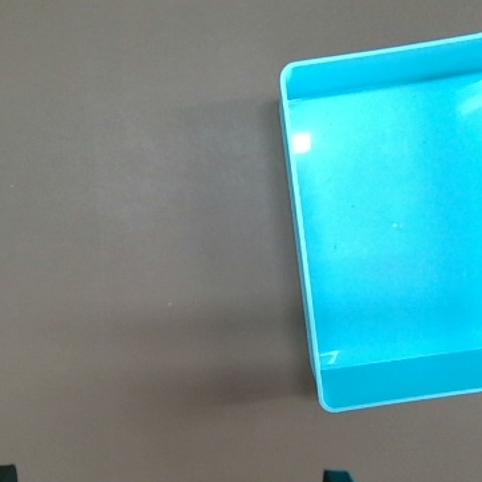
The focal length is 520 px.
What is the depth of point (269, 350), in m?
0.59
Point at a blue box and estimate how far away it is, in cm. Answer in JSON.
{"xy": [426, 155], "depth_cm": 55.1}
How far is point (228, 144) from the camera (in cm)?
55.5
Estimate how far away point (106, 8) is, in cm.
53.8
